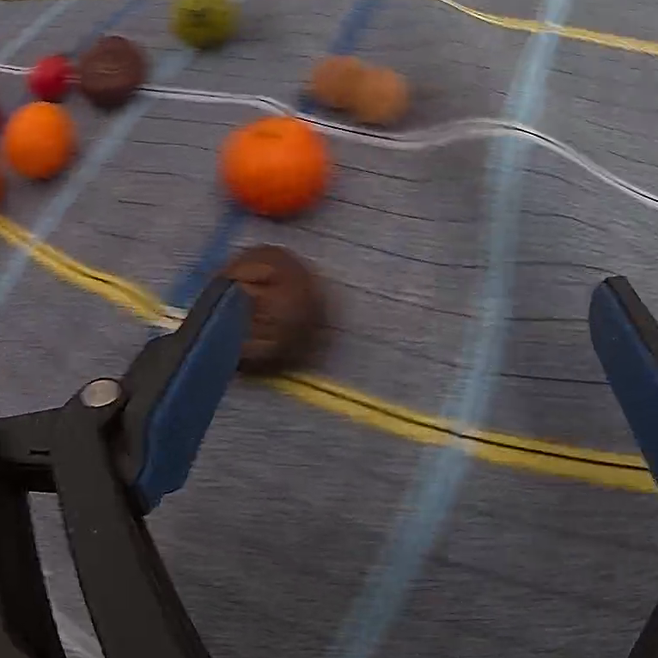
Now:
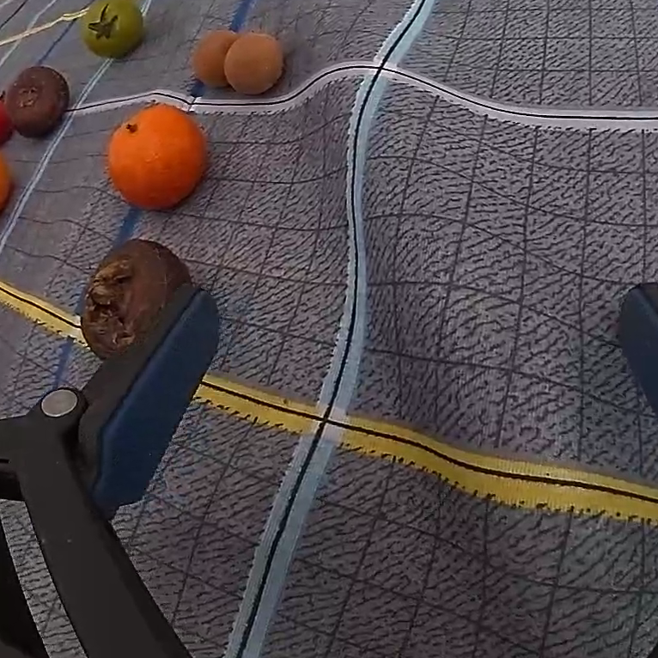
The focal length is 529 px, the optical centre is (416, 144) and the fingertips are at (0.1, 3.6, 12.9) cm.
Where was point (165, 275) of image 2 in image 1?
[303, 285]
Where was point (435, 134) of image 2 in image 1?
[571, 200]
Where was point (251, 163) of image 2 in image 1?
[369, 191]
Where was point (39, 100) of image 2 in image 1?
[124, 73]
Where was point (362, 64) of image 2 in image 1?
[503, 124]
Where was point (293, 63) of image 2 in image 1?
[418, 106]
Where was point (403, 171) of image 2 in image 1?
[544, 226]
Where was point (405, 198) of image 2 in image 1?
[547, 249]
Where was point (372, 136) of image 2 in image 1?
[516, 191]
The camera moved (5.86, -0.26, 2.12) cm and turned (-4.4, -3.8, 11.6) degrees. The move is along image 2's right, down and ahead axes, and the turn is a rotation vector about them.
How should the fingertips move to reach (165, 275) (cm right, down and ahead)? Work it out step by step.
Match in image 1: (303, 285)
Lens distortion: too large to triangulate
Estimated depth ≈ 13.7 cm
Right of the camera ≈ -7.2 cm
Down from the camera ≈ 3.8 cm
From the fingertips = (right, down, depth) - fingertips = (-7.2, 3.8, 13.7) - (0.1, 3.6, 12.9) = (-7.3, 0.2, 0.8) cm
Between the fingers? no
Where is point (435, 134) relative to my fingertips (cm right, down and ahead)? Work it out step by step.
Match in image 1: (571, 200)
Lens distortion: small
Without the rotation = (571, 200) rotated by (4.4, 3.8, -11.6) degrees = (613, 124)
Shift in x = 613 - 435 = 178 px
Pixels from centre = 613 - 416 = 197 px
Depth = (focal length * move right - pixels from centre * move ahead) / shift = (529 * 5.86 - 197 * 2.12) / 178 = (3099.94 - 417.64) / 178 = 2682.3 / 178 = 15.1 cm
Right of the camera = (x - centre x) * depth / focal length = (435 - 416) * 15.1 / 529 = 0.5 cm
Down from the camera = (y - centre y) * depth / focal length = (134 - 144) * 15.1 / 529 = -0.3 cm
From the fingertips = (right, down, depth) - fingertips = (0.5, -0.3, 15.1) - (0.1, 3.6, 12.9) = (0.4, -3.9, 2.2) cm
Between the fingers? no
